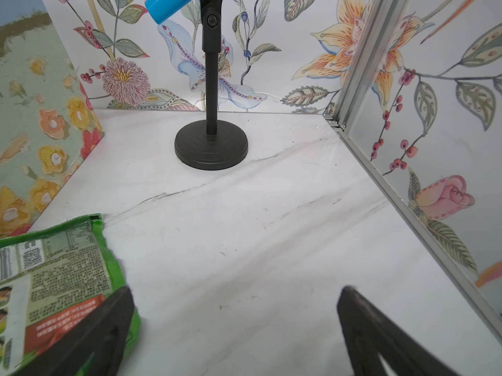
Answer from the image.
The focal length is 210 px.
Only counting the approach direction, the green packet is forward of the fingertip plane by four centimetres.
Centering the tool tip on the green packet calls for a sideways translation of fifteen centimetres to the left.
